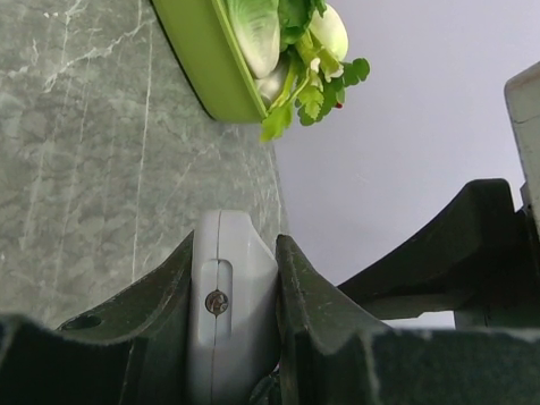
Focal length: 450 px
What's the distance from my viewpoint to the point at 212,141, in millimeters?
553mm
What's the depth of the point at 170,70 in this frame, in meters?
0.479m
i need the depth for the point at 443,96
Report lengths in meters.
0.755m
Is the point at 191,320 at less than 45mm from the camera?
nope
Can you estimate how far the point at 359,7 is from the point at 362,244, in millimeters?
430mm
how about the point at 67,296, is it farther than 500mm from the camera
nope
